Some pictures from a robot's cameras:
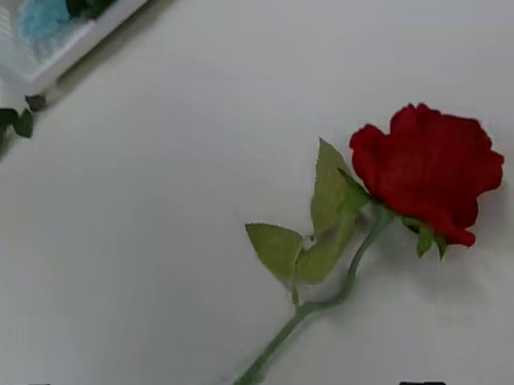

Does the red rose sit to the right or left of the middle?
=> Right
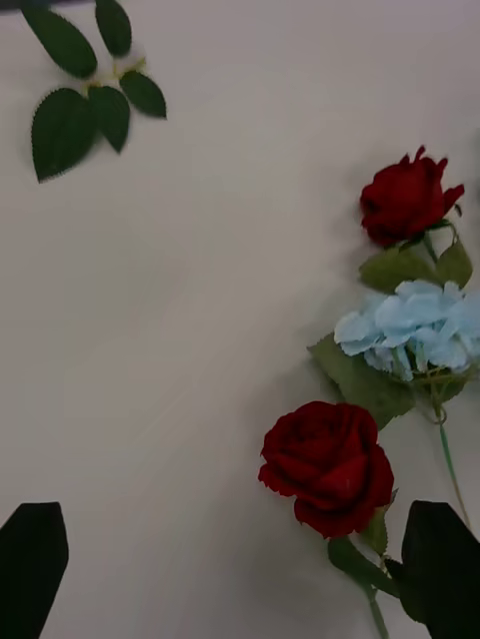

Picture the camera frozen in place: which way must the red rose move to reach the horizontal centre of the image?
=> Left
